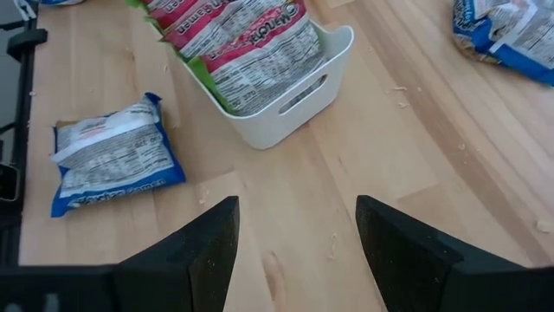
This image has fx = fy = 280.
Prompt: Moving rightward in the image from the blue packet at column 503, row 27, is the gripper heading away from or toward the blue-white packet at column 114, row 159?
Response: Away from.

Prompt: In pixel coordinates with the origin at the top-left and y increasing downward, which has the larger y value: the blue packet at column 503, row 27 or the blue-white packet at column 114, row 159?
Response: The blue-white packet.

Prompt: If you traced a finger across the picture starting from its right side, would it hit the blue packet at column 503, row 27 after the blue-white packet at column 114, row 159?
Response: No.

